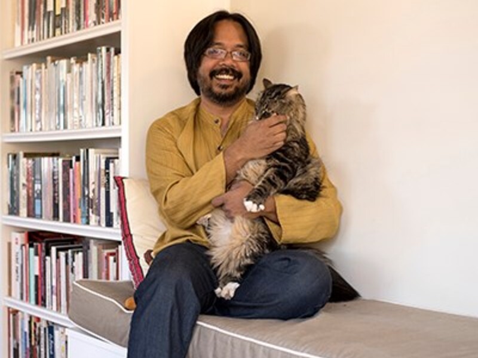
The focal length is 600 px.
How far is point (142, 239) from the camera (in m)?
1.99
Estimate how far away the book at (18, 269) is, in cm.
268.6
